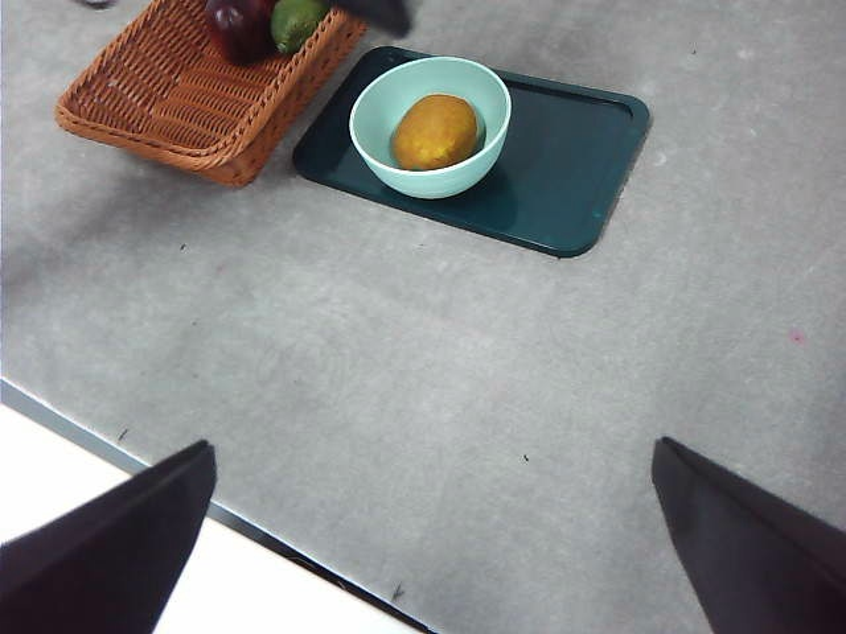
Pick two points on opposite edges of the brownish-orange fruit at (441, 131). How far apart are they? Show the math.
Physical span ~ 6.3 cm
Opposite edges: (394, 134), (477, 129)
Span in the image = sqrt((477 - 394)**2 + (134 - 129)**2) = 83 px
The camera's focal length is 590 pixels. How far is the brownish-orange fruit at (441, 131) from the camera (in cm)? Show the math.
Distance from the camera = focal length * physical span / span in the image = 590 * 6.3 / 83 = 44.8 cm
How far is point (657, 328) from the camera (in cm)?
39.5
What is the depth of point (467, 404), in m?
0.39
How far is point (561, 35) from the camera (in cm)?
54.6
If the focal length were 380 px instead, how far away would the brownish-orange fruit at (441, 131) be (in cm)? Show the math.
Distance from the camera = focal length * physical span / span in the image = 380 * 6.3 / 83 = 28.8 cm
